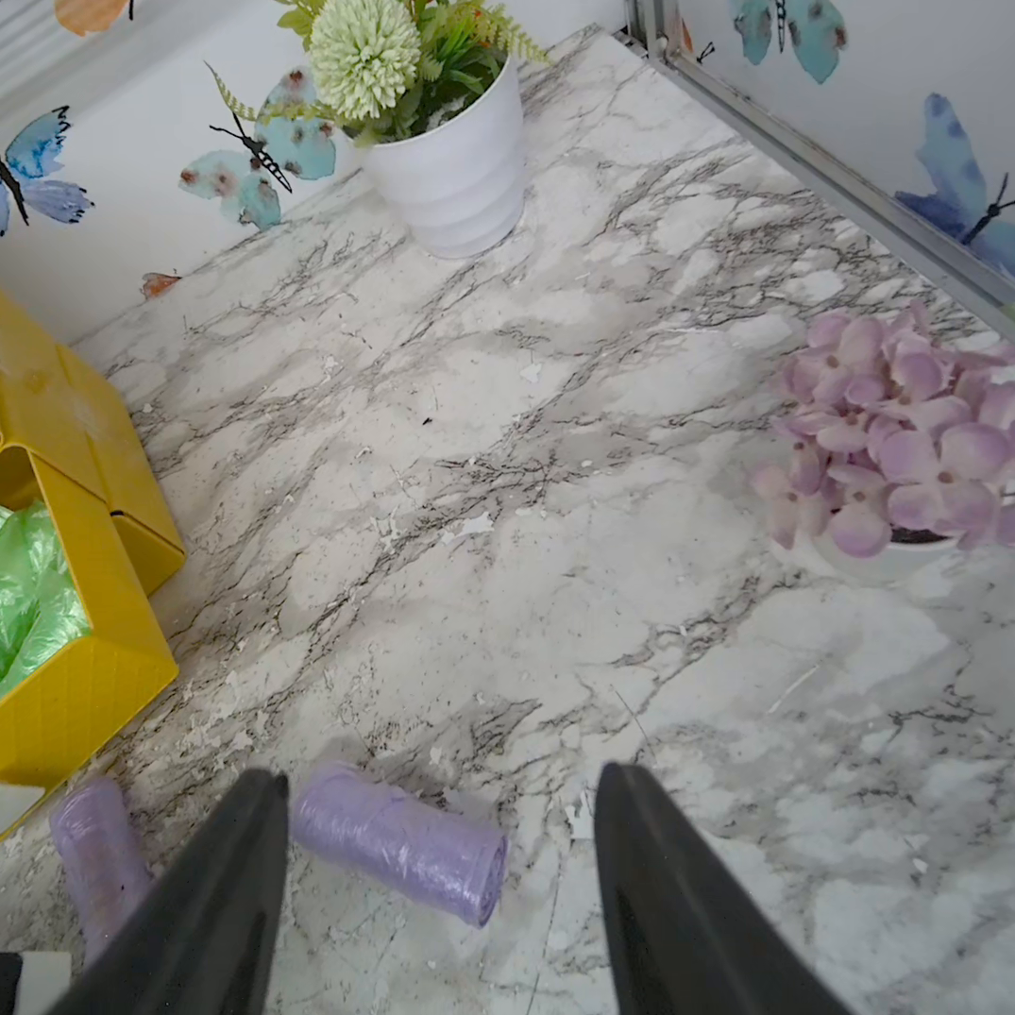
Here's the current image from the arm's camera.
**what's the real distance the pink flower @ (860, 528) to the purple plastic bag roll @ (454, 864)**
20.7 cm

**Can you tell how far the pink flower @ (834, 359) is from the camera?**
25.3 cm

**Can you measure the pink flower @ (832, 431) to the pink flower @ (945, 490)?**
3.8 cm

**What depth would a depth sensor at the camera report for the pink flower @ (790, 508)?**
26.1 cm

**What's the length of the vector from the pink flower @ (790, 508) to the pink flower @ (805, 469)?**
1.7 cm

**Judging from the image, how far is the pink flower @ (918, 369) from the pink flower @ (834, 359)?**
2.8 cm

